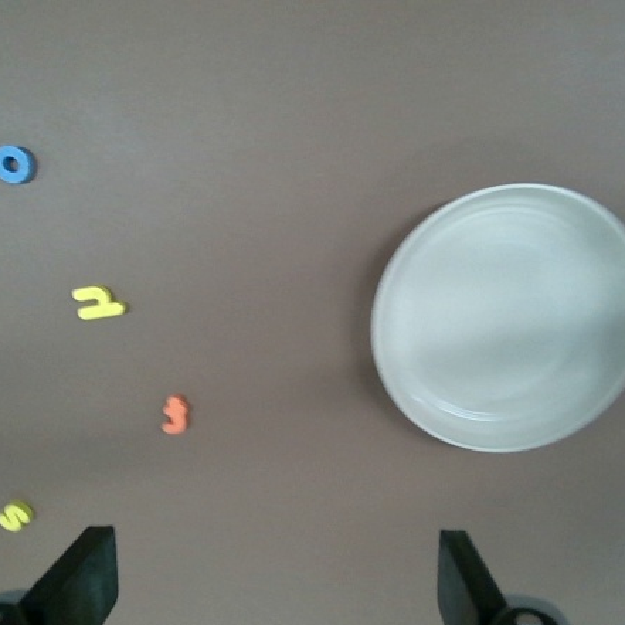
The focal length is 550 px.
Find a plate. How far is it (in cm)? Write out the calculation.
Position in the image: (510, 315)
Edge pixels: (511, 184), (511, 451)
Span in pixels = 451 - 184 = 267 px
Physical span ~ 19.9 cm
Distance from the camera = focal length * physical span / span in pixels = 550 * 19.9 / 267 = 41.0 cm
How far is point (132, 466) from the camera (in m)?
0.449
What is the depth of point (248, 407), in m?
0.435
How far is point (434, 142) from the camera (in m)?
0.380
